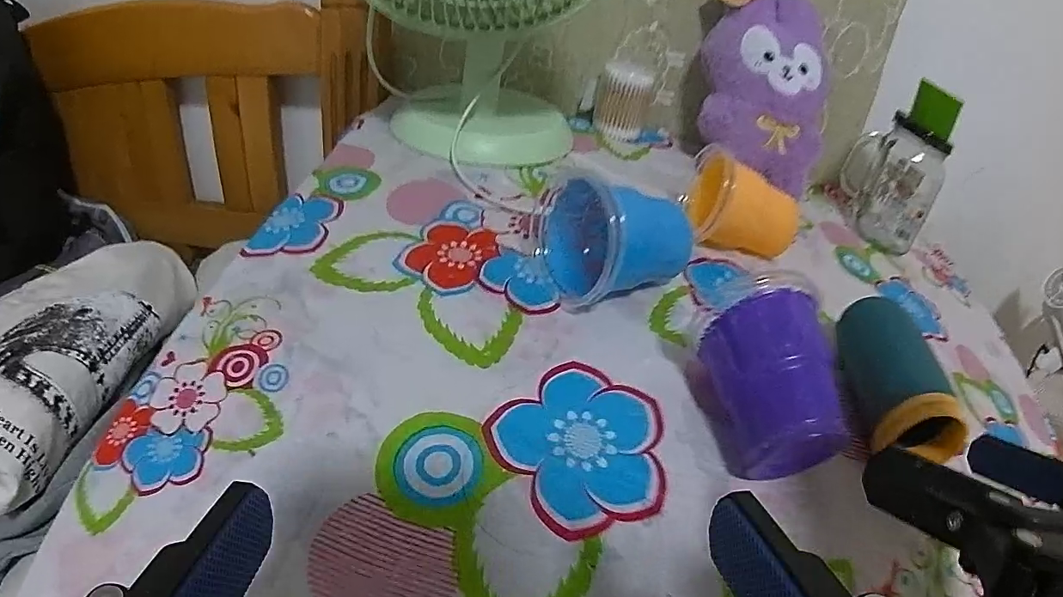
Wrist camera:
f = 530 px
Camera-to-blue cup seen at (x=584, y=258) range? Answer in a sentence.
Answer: The depth is 313 mm.
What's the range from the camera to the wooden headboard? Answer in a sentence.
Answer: It's 509 mm away.
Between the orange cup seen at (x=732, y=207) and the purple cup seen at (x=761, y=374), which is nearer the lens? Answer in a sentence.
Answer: The purple cup is in front.
